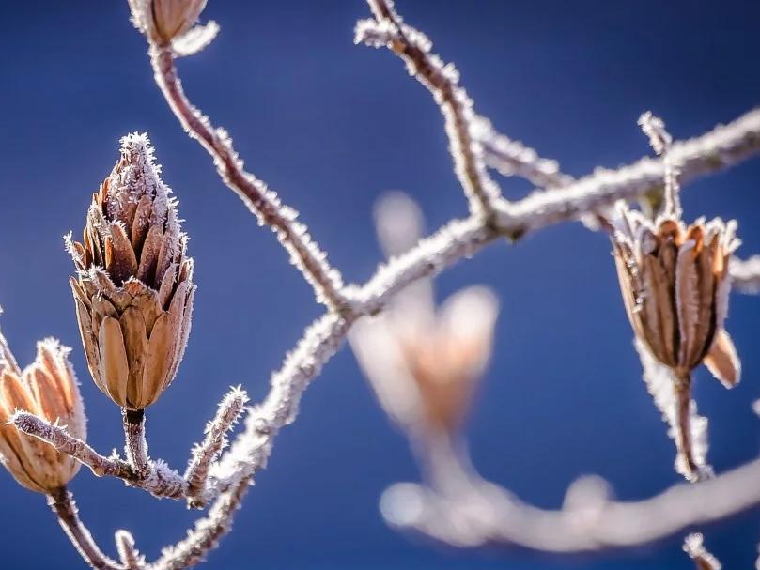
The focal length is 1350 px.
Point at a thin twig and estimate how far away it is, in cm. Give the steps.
Pixel: (249, 185)
Edge pixels: (149, 47), (346, 306)
Size in pixels = sqrt((346 - 149)^2 + (306 - 47)^2) = 325 px
True size ≈ 7.8 cm
Distance from the camera = focal length * true size / size in pixels = 1350 * 7.8 / 325 = 32.4 cm
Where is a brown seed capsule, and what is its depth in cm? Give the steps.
Pixel: (132, 281)
Edge pixels: (132, 134), (132, 409)
Size in pixels = 409 - 134 = 275 px
True size ≈ 5.4 cm
Distance from the camera = focal length * true size / size in pixels = 1350 * 5.4 / 275 = 26.5 cm
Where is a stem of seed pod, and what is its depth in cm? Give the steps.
Pixel: (684, 426)
Edge pixels: (678, 370), (691, 481)
Size in pixels = sqrt((691 - 678)^2 + (481 - 370)^2) = 112 px
True size ≈ 2.6 cm
Distance from the camera = focal length * true size / size in pixels = 1350 * 2.6 / 112 = 31.3 cm
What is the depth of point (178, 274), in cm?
26.6
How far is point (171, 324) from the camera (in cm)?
26.8
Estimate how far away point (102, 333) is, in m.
0.266
